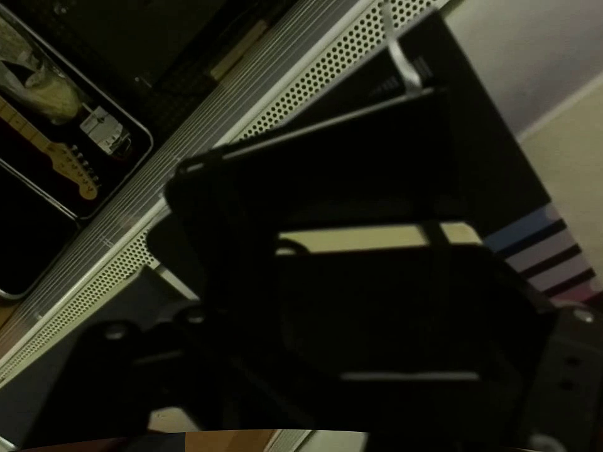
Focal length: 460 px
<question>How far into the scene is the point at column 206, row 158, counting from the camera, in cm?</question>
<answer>15.0 centimeters.</answer>
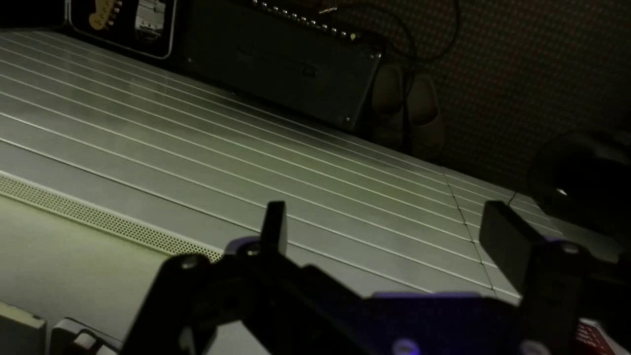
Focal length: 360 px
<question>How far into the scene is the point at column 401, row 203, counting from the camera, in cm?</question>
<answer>80.7 centimeters.</answer>
